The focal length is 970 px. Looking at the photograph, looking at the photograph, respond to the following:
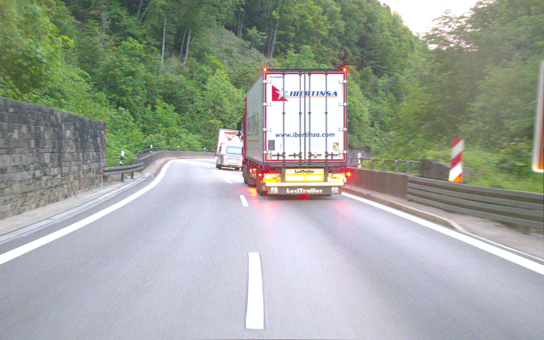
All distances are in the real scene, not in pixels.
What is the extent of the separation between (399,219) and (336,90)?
733cm

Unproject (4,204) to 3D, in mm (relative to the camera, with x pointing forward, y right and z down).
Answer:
(19577, -5353, 753)

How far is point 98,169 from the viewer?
3328cm

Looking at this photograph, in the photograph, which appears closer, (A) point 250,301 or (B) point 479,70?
(A) point 250,301

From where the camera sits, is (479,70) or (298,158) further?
(479,70)

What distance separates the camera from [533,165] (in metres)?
25.1

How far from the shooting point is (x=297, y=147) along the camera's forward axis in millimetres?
28279

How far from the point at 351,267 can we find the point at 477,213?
330 inches

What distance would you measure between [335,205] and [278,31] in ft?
17.3

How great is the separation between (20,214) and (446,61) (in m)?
25.6

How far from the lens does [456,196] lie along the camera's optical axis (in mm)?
22174

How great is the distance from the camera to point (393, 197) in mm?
29242

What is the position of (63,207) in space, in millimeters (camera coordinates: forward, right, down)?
(24931, -5311, 1040)

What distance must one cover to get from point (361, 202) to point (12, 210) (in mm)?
11525

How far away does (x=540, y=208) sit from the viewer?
68.3ft

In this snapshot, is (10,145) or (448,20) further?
(448,20)

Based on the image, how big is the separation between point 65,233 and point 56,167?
744cm

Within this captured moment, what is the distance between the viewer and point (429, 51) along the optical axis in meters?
41.4

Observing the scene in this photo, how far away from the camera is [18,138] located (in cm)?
2108

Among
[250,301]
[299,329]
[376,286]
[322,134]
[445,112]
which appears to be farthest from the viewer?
[445,112]

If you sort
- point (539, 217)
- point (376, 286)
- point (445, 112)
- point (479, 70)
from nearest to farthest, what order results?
point (376, 286) < point (539, 217) < point (479, 70) < point (445, 112)

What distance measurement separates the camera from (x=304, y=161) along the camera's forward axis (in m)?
28.3

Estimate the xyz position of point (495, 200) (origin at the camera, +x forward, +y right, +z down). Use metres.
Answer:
(19.80, 4.60, 0.68)
